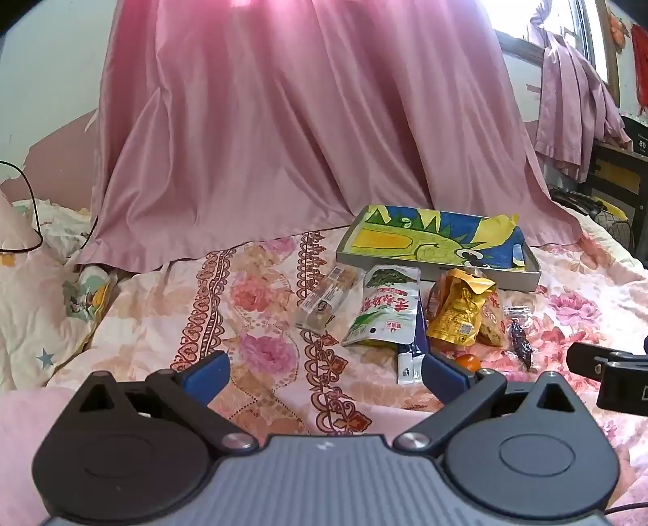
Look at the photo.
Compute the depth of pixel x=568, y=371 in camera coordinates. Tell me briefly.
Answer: 0.278 metres, roughly.
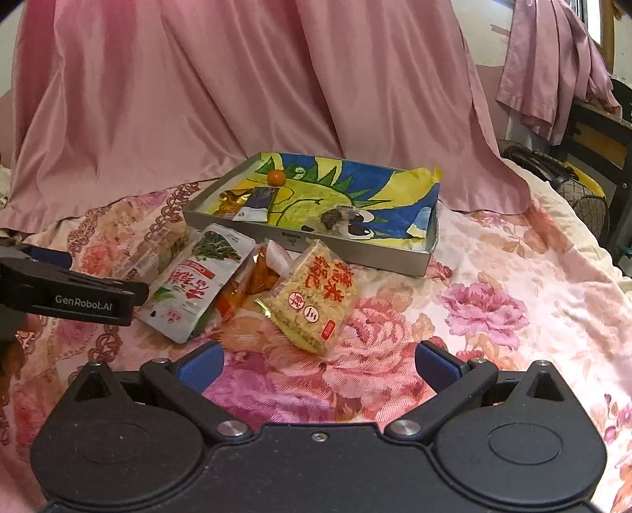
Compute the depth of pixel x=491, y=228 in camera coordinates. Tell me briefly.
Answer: 0.409 metres, roughly.
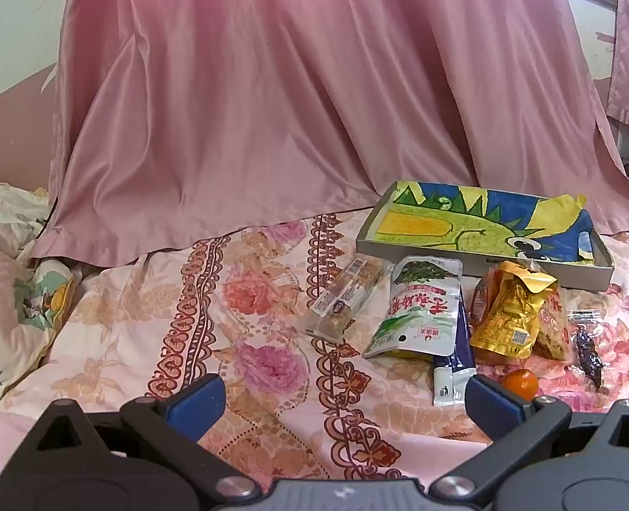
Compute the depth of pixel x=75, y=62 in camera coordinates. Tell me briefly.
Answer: 0.485 metres, roughly.
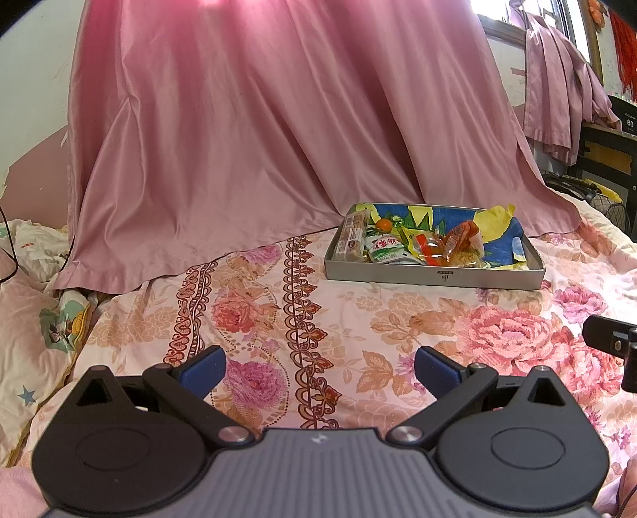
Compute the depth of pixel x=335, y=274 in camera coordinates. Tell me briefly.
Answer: 0.458 metres, roughly.
